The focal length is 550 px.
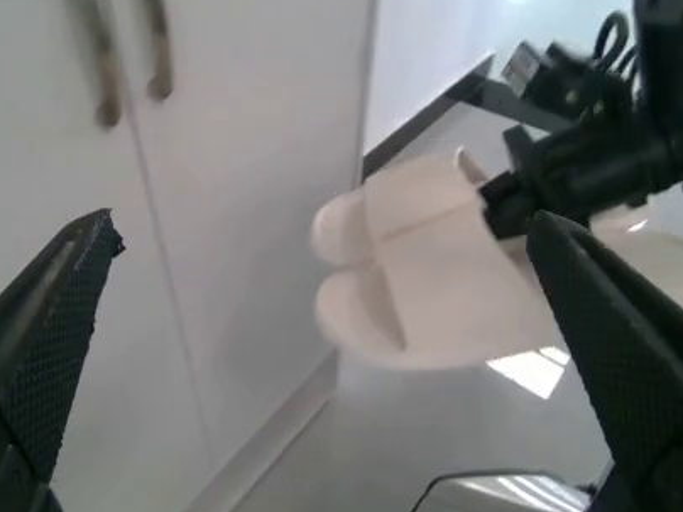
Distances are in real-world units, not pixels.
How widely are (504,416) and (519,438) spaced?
36 mm

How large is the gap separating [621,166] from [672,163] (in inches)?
1.05

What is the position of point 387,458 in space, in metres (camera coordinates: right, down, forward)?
(0.062, 0.280, 0.777)

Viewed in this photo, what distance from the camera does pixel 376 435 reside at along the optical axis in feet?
2.617

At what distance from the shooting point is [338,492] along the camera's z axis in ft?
2.414

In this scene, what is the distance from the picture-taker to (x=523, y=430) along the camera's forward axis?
0.834 m

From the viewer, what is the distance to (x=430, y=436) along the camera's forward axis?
80.7 cm

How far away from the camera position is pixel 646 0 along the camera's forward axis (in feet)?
1.032

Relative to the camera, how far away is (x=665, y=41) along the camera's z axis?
31.1 centimetres

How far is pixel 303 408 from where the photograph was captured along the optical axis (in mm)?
706

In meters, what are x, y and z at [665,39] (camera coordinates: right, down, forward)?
(0.170, -0.115, 0.310)

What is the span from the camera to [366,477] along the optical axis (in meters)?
0.755

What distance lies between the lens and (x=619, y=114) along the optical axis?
349 mm

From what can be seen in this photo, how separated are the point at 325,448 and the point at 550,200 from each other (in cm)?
53.5

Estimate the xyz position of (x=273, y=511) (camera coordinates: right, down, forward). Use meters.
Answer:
(-0.089, 0.329, 0.709)
